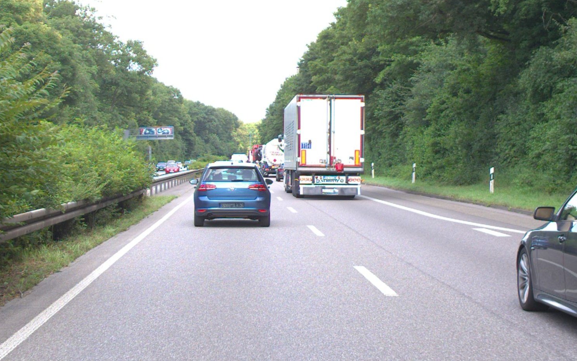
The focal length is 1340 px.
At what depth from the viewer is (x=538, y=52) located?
5667 cm

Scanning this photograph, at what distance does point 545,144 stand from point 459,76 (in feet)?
72.2

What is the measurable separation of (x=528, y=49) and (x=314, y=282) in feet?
140

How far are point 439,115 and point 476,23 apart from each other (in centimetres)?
1763

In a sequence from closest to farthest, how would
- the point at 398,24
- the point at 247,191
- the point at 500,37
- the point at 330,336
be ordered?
1. the point at 330,336
2. the point at 247,191
3. the point at 398,24
4. the point at 500,37

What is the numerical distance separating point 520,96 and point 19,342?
1971 inches

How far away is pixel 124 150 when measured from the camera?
32982 mm

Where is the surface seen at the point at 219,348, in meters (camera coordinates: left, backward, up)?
(0.56, -10.82, -1.35)

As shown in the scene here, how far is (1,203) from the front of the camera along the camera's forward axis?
44.8ft

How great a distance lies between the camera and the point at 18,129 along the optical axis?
14.9 meters

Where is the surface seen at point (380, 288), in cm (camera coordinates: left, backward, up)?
(-109, -1583, -126)

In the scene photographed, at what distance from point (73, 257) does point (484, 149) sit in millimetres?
45987

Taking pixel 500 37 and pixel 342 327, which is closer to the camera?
pixel 342 327

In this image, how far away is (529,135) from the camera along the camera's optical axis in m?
55.3

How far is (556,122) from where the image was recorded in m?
50.9

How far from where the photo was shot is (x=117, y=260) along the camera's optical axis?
64.1 feet

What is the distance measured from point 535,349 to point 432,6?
46690mm

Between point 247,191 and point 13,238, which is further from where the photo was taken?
point 247,191

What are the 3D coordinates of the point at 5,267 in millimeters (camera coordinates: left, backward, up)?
(3535, -16641, -1082)

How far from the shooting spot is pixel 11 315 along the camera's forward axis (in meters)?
13.0

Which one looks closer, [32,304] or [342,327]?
[342,327]

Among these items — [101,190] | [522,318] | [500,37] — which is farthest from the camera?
[500,37]

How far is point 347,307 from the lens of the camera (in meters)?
13.8
